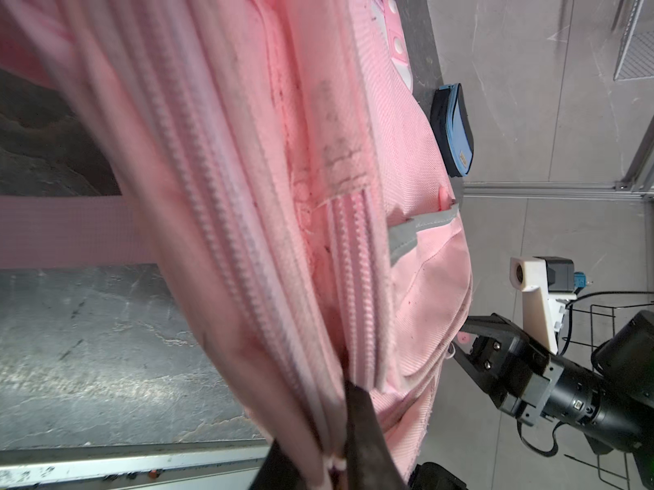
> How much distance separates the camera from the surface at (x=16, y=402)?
14.5 centimetres
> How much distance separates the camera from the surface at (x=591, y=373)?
27.2 centimetres
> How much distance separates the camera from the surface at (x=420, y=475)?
44.9 centimetres
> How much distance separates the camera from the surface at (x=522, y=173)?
81.6 centimetres
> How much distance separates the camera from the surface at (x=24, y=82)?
13.1 centimetres
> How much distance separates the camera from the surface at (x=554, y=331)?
26.7 centimetres
